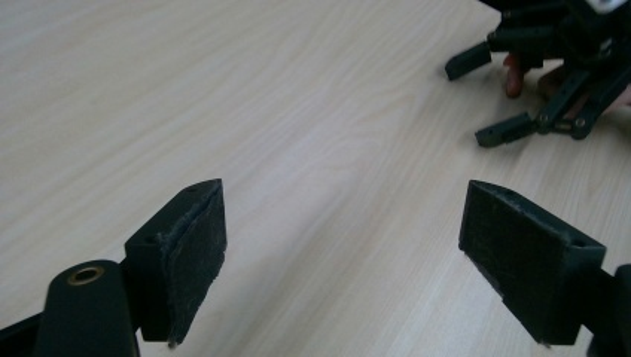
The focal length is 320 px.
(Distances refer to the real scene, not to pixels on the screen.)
So how far is the point at column 51, row 231 from the point at column 546, row 335?
approx. 24.6 cm
Please report the distance between the lens and the point at column 240, row 51.
approx. 29.9 cm
I'd like to know the distance between the point at column 475, row 220 and the point at column 109, row 130.
approx. 25.0 cm
Depth estimate for the point at column 546, row 335, please.
approx. 6.8 cm
